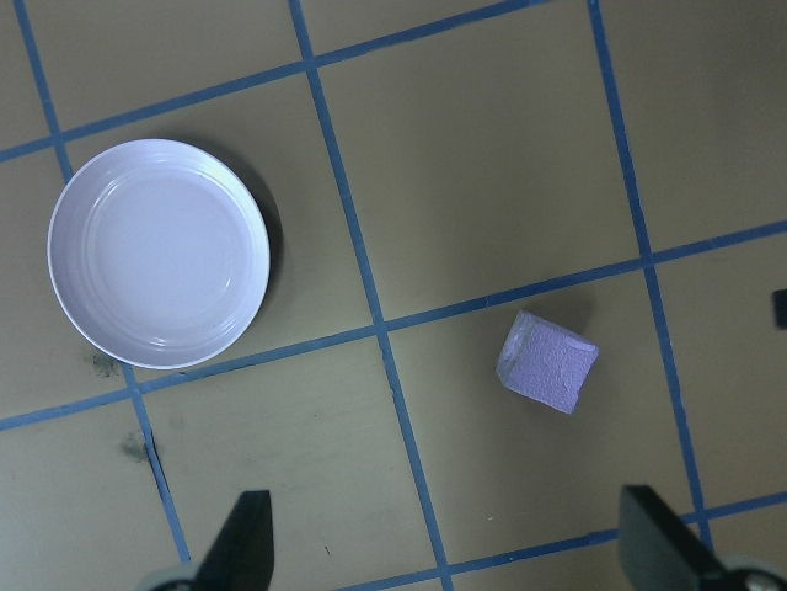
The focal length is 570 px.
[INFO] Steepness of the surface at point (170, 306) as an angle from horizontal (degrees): 1 deg
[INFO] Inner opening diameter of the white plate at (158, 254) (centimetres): 19 centimeters
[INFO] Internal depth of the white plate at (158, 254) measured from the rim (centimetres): 2 centimeters
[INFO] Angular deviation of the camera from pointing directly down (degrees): 8 deg
